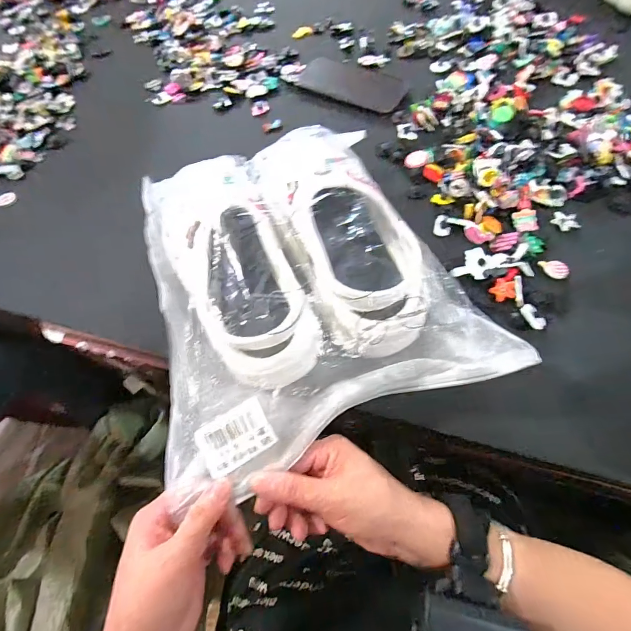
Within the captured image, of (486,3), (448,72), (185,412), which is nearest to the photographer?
(185,412)

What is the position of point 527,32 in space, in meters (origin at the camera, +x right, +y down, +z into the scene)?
(0.352, -0.470, 0.630)

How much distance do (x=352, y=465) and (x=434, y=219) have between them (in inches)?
12.38

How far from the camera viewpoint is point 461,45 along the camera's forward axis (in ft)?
2.039

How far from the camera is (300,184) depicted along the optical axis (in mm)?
361

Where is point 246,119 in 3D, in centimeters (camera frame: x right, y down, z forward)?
(-10.5, -29.5, 57.3)

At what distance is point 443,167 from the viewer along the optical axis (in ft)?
1.608

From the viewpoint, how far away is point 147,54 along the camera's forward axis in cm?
67.0

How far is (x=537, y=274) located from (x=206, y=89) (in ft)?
1.805

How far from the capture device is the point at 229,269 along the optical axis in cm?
31.7

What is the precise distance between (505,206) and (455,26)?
38.4 centimetres

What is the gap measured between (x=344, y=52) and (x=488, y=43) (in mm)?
231

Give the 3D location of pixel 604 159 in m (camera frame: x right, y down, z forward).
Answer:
(0.366, -0.198, 0.481)

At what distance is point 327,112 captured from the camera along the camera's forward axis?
1.858 feet

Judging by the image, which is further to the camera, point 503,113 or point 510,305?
point 503,113

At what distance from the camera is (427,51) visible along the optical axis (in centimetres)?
62.0

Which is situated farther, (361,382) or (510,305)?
(510,305)

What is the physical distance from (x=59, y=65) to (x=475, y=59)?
0.677 meters

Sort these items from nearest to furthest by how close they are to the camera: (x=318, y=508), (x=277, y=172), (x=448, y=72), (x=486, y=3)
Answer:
(x=318, y=508) < (x=277, y=172) < (x=448, y=72) < (x=486, y=3)

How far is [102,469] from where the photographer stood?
0.880 m

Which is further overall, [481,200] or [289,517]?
[481,200]

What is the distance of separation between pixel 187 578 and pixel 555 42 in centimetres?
84.5

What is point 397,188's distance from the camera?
19.50 inches
